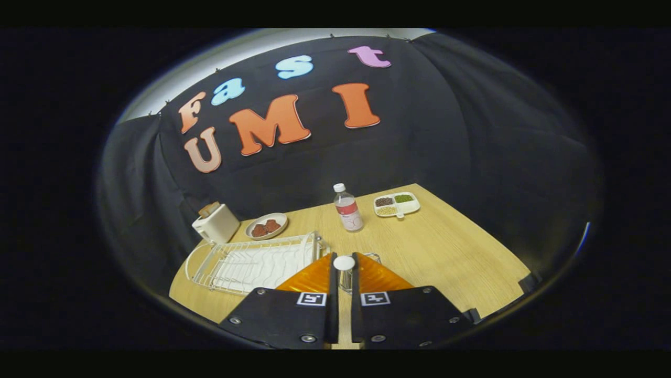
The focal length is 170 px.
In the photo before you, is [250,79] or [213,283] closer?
[213,283]

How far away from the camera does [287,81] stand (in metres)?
0.58

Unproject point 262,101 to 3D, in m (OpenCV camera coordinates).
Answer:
(-0.357, -0.494, 0.615)

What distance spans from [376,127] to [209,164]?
2.922 feet

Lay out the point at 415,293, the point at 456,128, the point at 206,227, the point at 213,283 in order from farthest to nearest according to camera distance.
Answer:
the point at 456,128
the point at 206,227
the point at 213,283
the point at 415,293

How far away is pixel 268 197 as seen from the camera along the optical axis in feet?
2.69

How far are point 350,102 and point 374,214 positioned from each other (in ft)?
1.80

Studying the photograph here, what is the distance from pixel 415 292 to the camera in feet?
0.23

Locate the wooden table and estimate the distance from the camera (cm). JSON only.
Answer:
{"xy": [445, 247], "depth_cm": 34.9}

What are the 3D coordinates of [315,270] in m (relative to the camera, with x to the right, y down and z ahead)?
(-0.017, 0.059, 0.107)

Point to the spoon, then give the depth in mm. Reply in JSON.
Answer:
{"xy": [344, 263], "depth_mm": 114}

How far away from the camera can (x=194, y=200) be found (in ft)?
2.61

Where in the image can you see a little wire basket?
[374,256]

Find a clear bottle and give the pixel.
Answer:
[347, 207]

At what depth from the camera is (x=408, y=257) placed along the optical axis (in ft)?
1.21

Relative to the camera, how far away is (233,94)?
573mm

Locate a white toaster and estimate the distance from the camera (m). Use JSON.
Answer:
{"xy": [215, 223], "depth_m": 0.549}

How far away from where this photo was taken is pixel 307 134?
2.310ft

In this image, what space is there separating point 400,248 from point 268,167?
683 mm

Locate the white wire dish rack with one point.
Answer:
(257, 262)

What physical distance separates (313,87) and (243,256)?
80.8cm

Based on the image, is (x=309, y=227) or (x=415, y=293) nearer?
(x=415, y=293)

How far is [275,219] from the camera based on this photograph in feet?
2.28
